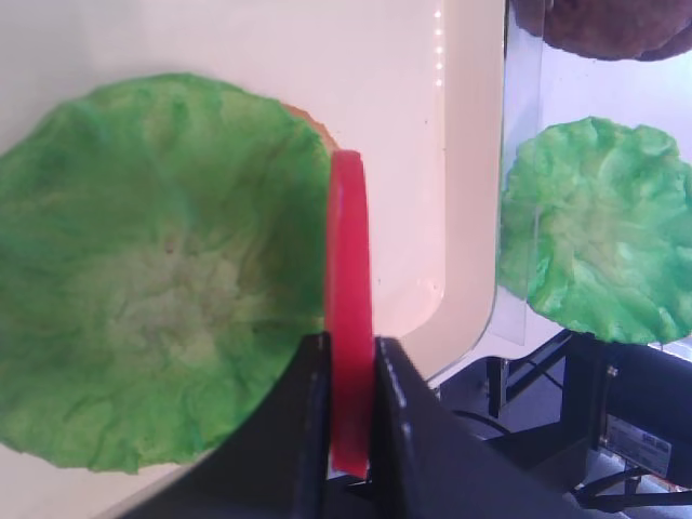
Pixel (x=601, y=261) or pixel (x=524, y=370): which one is nearer the camera? Answer: pixel (x=601, y=261)
What is the depth value of pixel (x=228, y=283) (cm)? Round it. Answer: 17
From where this photo was taken, how far away is pixel (x=235, y=71) (cm)? Round it. Answer: 17
Pixel (x=146, y=229) is how far from the camera (cm)? Round it. Answer: 14
Compared with pixel (x=571, y=414), is pixel (x=371, y=394) farther from the camera? Return a boolean. Answer: false
I want to know how far pixel (x=235, y=71) is from pixel (x=371, y=394). In cm, please. Round it. Answer: 12
